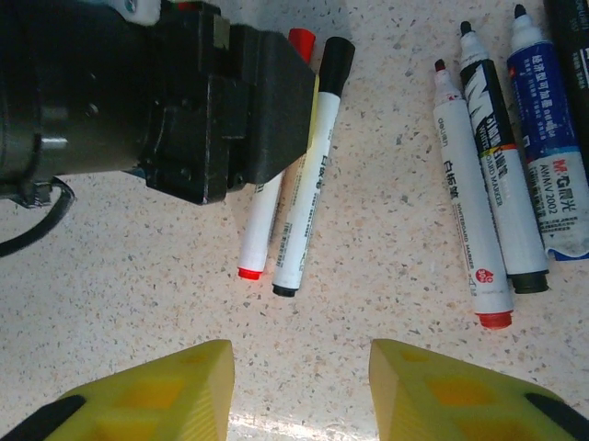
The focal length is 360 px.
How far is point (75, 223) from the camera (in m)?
0.277
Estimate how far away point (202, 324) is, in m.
0.229
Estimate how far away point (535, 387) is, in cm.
6.5
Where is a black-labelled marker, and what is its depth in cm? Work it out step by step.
Location: (338, 55)
Endpoints: (283, 296), (342, 38)
Span in the image = √((342 - 283)² + (296 - 38)²) = 265 px
Physical span ≈ 14.3 cm
Distance from the camera = focal length · physical span / span in the image = 360 · 14.3 / 265 = 19.4 cm
